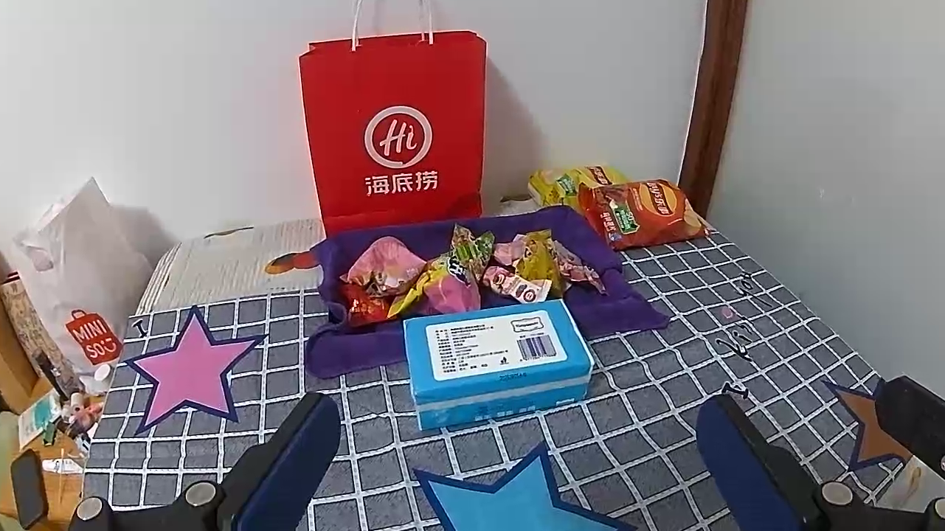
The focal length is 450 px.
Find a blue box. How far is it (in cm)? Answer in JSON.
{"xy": [495, 363], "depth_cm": 37.5}
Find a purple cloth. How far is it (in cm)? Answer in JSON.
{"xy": [335, 349], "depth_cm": 41.0}
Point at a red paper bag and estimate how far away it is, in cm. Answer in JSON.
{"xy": [392, 106], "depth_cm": 50.9}
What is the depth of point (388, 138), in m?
0.532
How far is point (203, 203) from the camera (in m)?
0.581
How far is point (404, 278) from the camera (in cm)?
45.7
